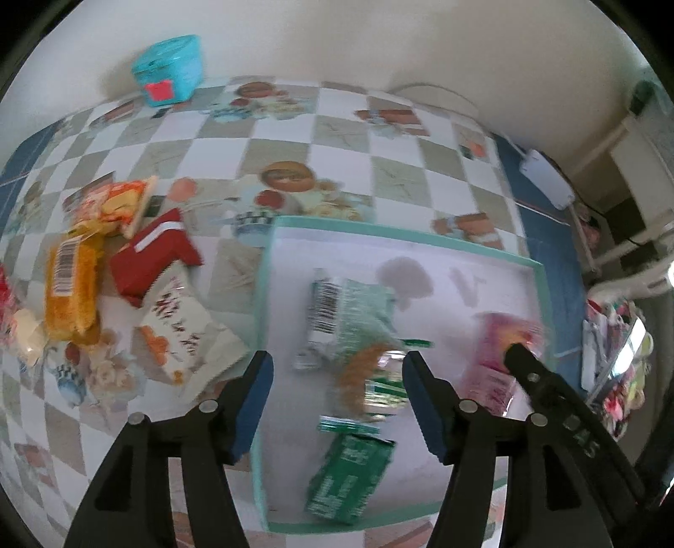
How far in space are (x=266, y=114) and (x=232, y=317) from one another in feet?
0.775

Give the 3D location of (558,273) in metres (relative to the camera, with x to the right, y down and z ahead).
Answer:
(0.330, -0.025, 0.278)

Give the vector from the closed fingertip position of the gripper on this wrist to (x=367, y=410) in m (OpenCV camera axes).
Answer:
(0.019, 0.037, 0.011)

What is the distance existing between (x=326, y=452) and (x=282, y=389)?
0.059 metres

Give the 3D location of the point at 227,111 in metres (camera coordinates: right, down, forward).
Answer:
(-0.131, -0.216, 0.239)

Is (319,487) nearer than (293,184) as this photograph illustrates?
Yes

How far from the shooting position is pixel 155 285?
0.161 metres

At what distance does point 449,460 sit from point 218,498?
0.215 feet

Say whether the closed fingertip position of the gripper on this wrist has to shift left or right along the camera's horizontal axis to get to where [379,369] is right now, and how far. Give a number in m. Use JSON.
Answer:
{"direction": "right", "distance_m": 0.025}

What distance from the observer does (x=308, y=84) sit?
0.900ft

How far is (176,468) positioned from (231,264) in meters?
0.174

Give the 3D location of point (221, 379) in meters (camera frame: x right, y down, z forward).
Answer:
(-0.083, 0.065, 0.168)

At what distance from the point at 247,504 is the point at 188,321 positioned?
0.149 meters

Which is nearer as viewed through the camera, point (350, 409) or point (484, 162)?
point (350, 409)

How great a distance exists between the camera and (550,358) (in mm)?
203

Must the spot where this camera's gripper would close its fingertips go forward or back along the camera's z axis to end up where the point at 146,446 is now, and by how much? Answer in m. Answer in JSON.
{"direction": "back", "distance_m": 0.081}

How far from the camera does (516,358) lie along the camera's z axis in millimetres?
128

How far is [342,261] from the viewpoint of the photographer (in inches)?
8.15

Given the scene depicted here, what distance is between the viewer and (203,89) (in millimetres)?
246

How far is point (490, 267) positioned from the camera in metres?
0.242

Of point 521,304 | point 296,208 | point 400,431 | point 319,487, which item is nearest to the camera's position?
point 319,487

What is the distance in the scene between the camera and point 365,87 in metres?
0.292

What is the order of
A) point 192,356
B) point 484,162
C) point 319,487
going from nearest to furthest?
1. point 319,487
2. point 192,356
3. point 484,162

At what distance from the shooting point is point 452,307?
0.218 m

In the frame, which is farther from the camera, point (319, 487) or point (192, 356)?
point (192, 356)

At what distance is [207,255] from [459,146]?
346 mm

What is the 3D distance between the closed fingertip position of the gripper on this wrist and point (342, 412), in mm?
70
